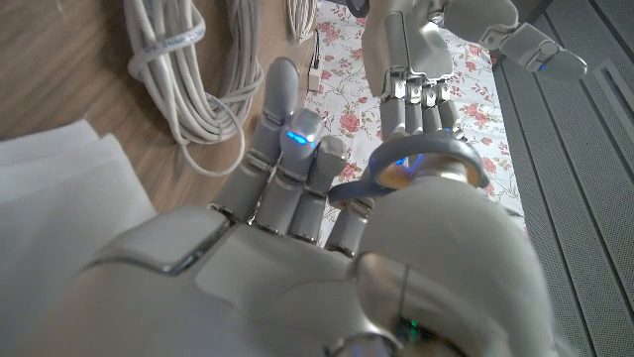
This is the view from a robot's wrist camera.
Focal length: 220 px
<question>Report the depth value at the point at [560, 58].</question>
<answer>0.172 m</answer>
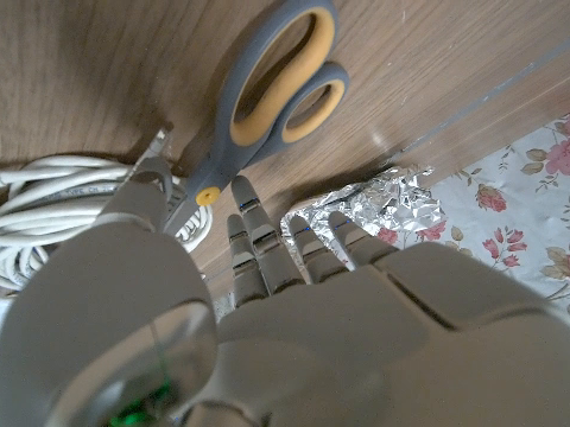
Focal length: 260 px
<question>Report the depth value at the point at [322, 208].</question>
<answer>0.336 m</answer>
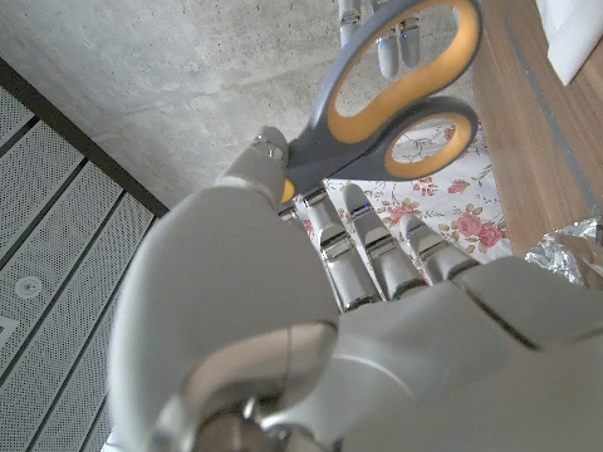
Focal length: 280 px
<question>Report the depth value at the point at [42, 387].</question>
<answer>1.110 m</answer>
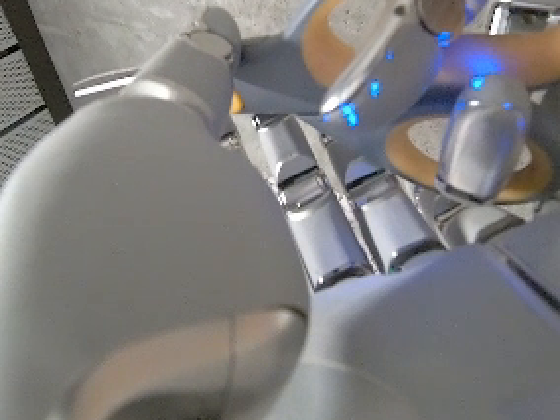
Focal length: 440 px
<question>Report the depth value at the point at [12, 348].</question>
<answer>0.042 m</answer>
